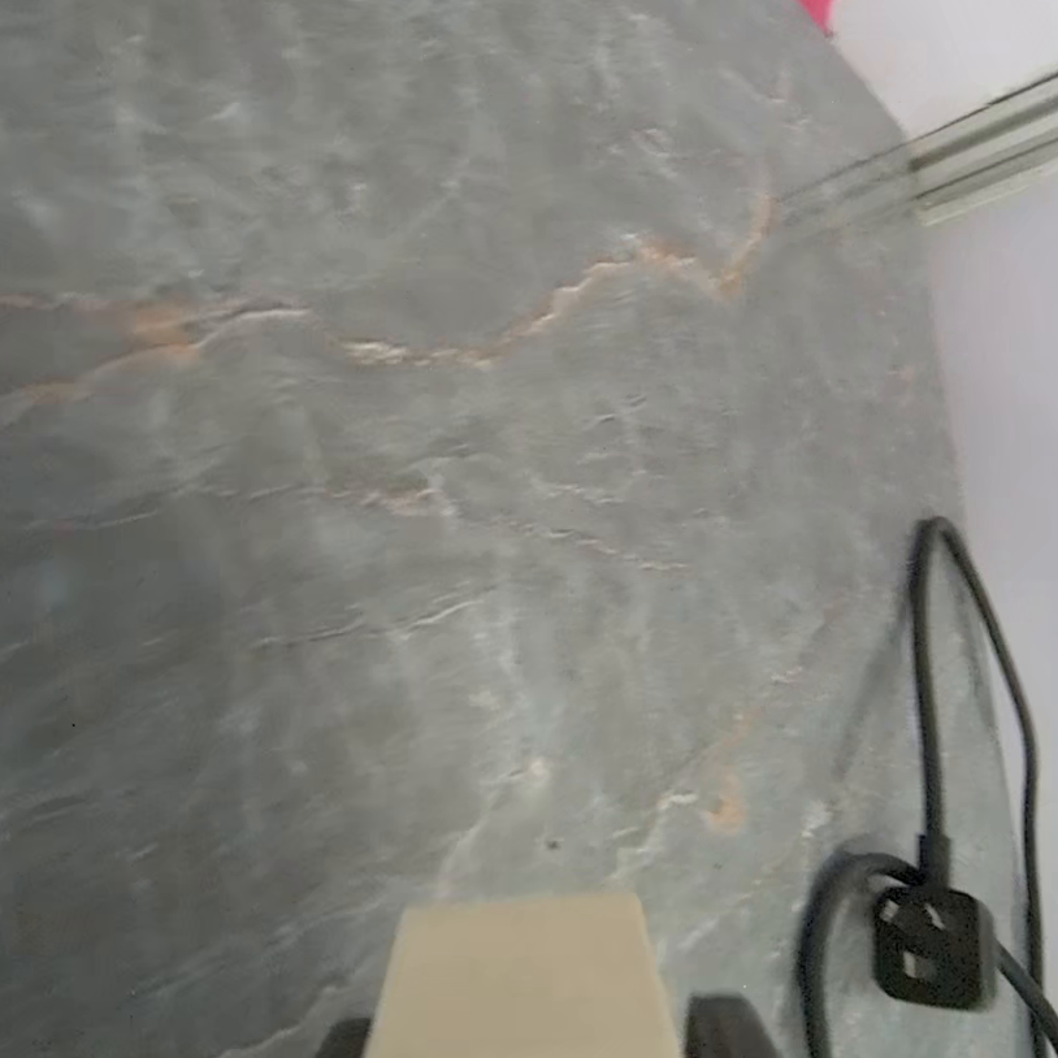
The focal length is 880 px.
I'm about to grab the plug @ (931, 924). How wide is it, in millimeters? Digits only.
41
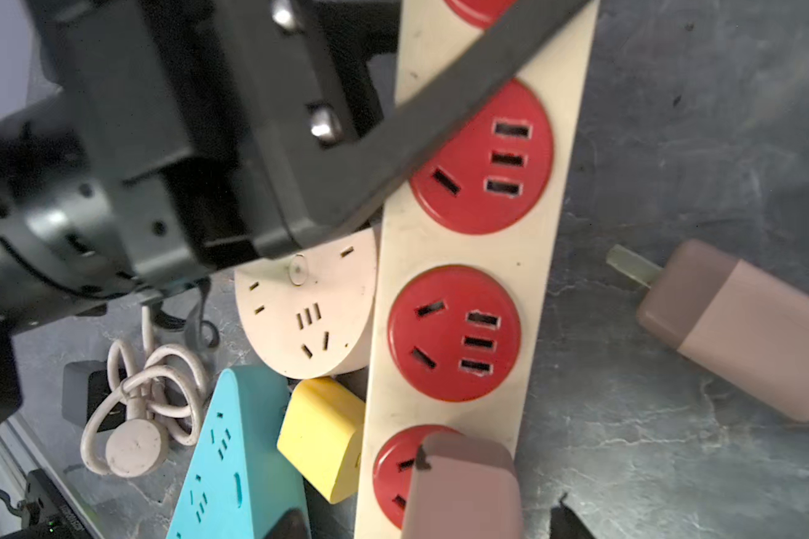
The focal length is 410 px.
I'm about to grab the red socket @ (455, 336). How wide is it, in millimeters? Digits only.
34
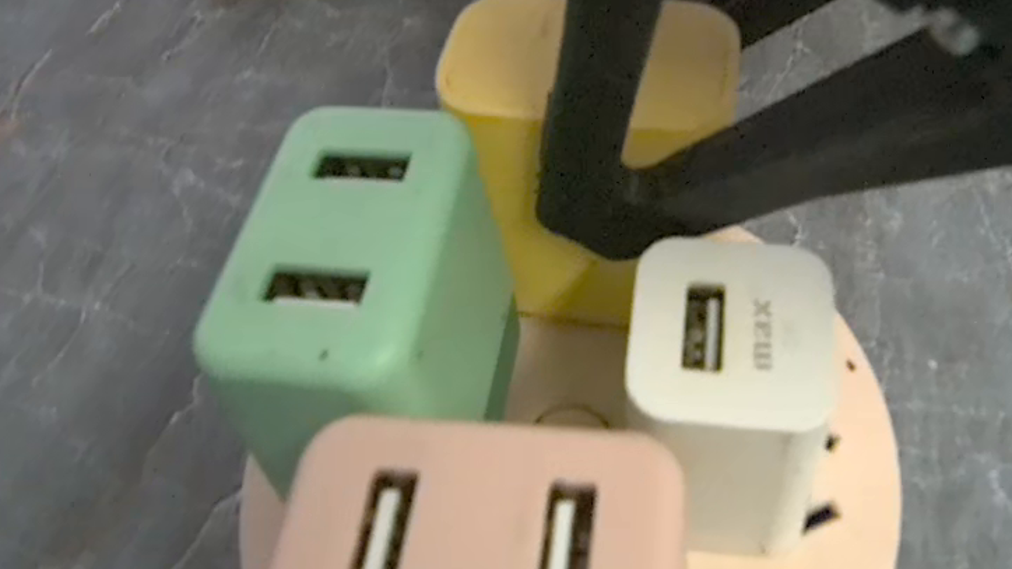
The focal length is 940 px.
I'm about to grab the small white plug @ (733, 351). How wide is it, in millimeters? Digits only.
23
